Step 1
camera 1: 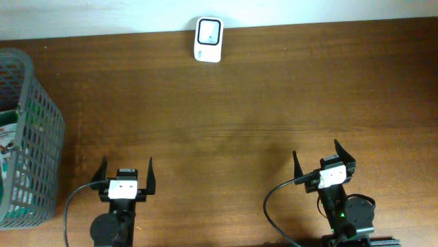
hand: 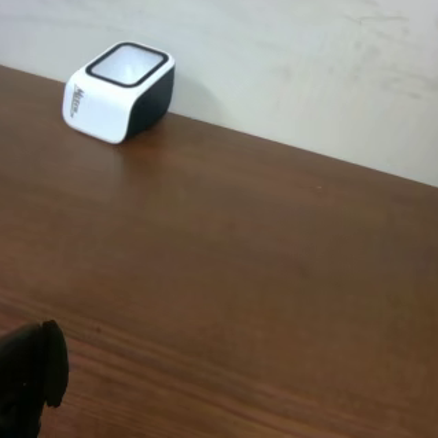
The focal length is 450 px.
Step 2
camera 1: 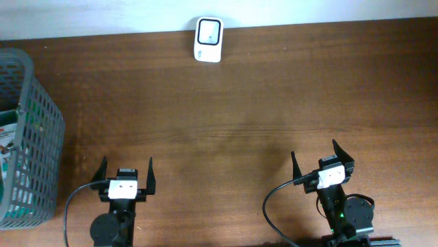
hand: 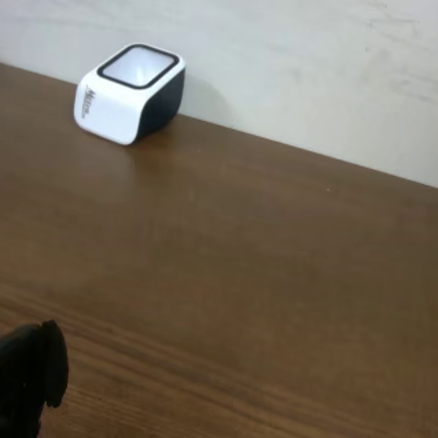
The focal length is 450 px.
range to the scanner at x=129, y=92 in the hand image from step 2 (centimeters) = 51
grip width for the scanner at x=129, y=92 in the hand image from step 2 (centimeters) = 12
